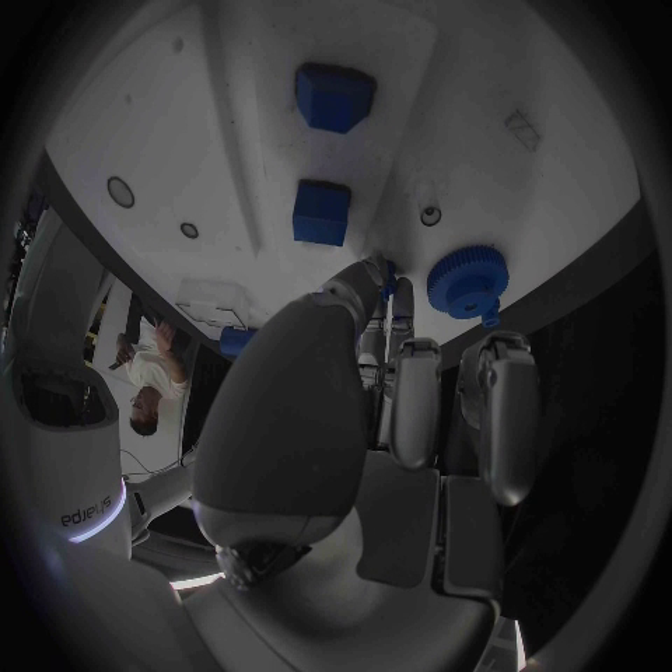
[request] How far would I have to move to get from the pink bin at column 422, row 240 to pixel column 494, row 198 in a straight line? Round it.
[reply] I can't find the pink bin in this picture.
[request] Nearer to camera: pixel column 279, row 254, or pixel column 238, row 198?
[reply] When pixel column 279, row 254 and pixel column 238, row 198 are compared by distance to the camera, the closer is pixel column 238, row 198.
